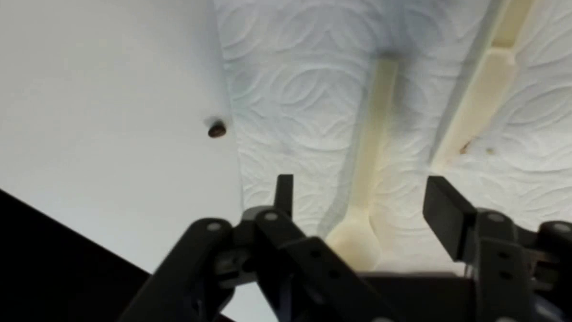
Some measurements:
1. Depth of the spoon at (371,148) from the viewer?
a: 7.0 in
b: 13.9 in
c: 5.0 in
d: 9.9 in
a
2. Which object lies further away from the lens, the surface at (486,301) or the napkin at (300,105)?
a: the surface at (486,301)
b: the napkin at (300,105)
b
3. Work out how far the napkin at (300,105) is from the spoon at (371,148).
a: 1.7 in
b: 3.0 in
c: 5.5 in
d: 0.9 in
a
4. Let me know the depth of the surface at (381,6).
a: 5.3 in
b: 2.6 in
a
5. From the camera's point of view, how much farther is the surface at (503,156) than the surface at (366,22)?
1.0 in.
